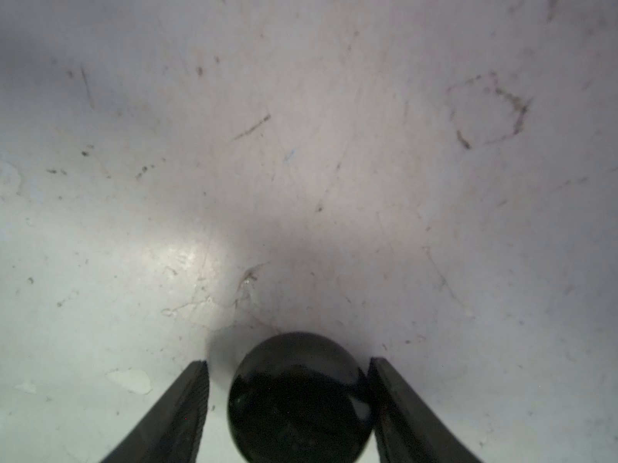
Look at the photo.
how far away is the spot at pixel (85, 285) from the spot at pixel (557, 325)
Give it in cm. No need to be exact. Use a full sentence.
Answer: The actual distance between the spot at pixel (557, 325) and the spot at pixel (85, 285) is close to 17 cm.
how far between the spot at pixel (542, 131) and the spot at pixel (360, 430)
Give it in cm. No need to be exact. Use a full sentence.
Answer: The estimated distance from the spot at pixel (360, 430) to the spot at pixel (542, 131) is 10 cm.
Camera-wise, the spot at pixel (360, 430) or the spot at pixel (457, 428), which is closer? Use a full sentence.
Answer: From the camera's viewpoint, the closer of the spot at pixel (360, 430) and the spot at pixel (457, 428) is the spot at pixel (360, 430).
